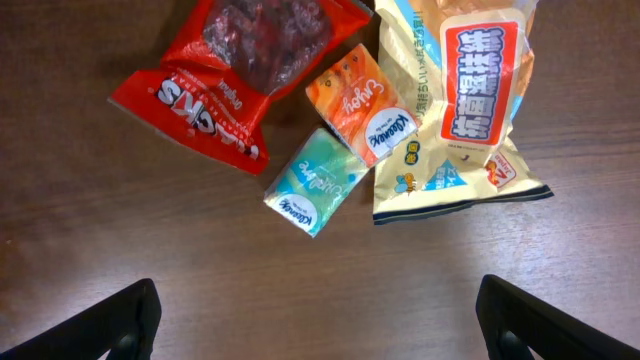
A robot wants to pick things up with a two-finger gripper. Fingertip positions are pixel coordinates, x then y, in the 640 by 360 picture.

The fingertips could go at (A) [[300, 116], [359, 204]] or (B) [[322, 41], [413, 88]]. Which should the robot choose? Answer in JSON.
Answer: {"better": "A", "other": "slips"}

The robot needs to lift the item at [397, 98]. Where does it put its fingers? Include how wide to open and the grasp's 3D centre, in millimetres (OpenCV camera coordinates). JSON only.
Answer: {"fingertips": [[288, 136], [381, 169]], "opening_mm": 79, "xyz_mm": [12, -21, 256]}

